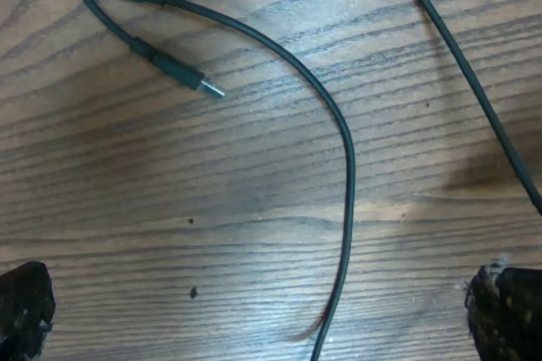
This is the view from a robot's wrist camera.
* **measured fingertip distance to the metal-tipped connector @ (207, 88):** 14 cm
